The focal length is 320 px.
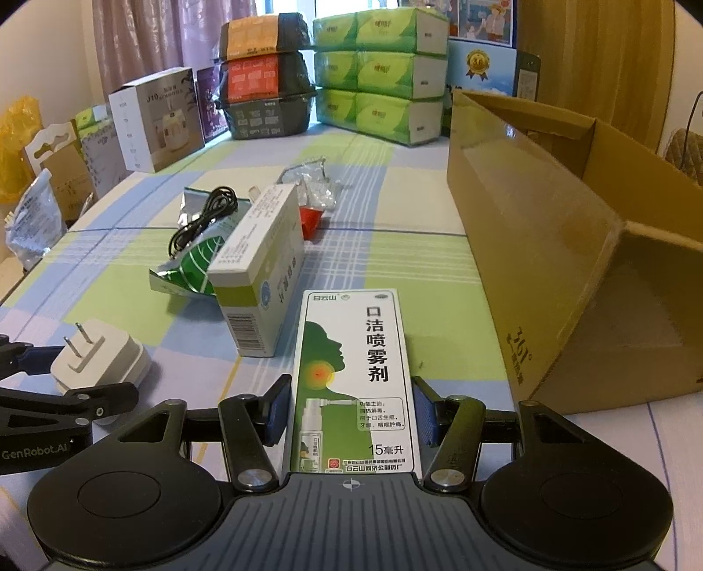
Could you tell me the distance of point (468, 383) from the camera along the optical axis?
7.54 inches

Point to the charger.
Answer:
(99, 363)

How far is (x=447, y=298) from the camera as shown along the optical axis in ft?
0.817

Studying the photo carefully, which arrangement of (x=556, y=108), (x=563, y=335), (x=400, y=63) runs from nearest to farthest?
(x=563, y=335)
(x=556, y=108)
(x=400, y=63)

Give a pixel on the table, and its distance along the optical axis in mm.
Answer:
[396,246], 302 mm

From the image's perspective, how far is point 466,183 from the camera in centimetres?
29.8

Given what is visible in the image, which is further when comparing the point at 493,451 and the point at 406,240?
the point at 406,240

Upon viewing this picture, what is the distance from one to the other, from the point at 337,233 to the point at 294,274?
8.5cm

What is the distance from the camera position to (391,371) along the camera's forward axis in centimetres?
13.8

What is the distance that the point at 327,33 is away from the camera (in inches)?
18.72

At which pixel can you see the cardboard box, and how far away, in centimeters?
(549,246), 13.7 centimeters

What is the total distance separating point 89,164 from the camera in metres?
0.810

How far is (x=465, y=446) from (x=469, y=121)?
0.292 meters

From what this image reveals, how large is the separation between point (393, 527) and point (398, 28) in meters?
0.577

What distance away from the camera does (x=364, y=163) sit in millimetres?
454

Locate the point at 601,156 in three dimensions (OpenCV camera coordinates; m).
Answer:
(0.330, -0.193, 0.306)

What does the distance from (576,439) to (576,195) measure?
0.098 m

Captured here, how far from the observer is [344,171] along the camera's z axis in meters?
0.433

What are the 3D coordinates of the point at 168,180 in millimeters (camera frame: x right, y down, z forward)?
(-305, -208, 466)

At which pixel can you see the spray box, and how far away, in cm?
(352,378), 13.6 cm
